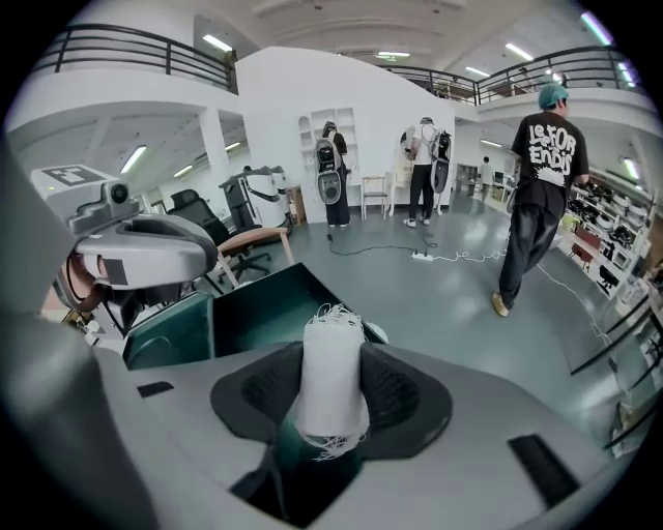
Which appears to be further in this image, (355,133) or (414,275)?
(355,133)

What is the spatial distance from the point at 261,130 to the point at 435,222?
11.245 feet

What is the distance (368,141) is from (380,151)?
10.72 inches

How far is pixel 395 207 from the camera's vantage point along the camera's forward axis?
9.383 feet

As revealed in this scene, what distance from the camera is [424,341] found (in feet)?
2.727

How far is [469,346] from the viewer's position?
0.722 meters

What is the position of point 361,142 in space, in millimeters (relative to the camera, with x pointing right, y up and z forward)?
(482, 2078, 2179)

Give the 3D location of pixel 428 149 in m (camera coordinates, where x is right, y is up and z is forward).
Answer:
(1.218, 1.493, 1.525)

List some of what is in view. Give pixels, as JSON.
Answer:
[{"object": "small white roll", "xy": [333, 378]}]

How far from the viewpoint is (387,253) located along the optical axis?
1.644 metres

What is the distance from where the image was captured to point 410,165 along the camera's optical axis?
7.268ft

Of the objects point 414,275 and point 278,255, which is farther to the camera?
point 278,255

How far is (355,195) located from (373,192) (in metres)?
0.359

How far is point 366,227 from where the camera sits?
227.2 centimetres

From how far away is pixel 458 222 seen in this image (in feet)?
7.103

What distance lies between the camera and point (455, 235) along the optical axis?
1.810 meters

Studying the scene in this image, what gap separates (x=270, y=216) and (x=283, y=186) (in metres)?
0.874

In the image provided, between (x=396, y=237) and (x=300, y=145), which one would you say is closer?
(x=396, y=237)
